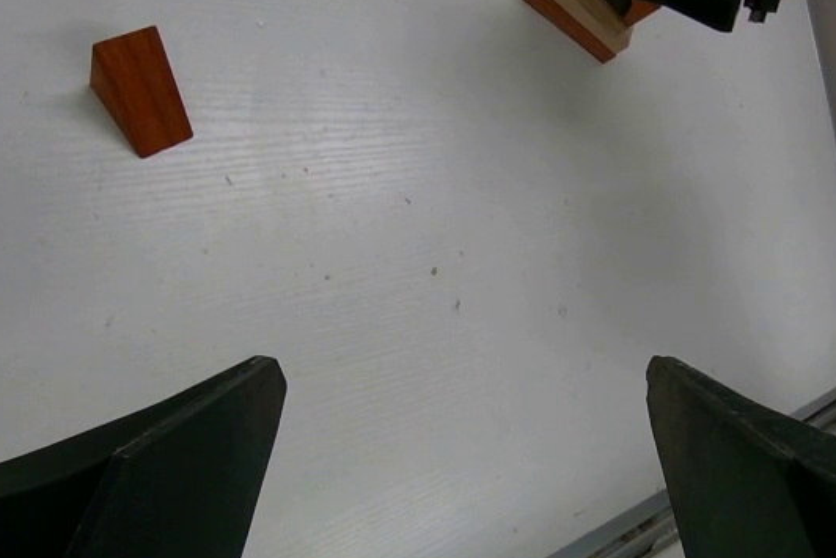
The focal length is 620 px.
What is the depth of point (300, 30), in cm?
35.4
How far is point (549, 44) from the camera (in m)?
0.464
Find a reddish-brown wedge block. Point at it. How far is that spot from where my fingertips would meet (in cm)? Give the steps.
Where the fingertips would meet: at (461, 368), depth ≈ 14.9 cm
Reddish-brown wedge block: at (132, 80), depth ≈ 27.7 cm
Forward = object depth − fingertip depth = 27.7 − 14.9 = 12.8 cm
Right of the fingertips ≈ -15.5 cm
Down from the fingertips ≈ -11.6 cm
Distance = √(forward² + right² + down²) = √(12.8² + (-15.5)² + (-11.6)²) = 23.2 cm
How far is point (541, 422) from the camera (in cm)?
42.5
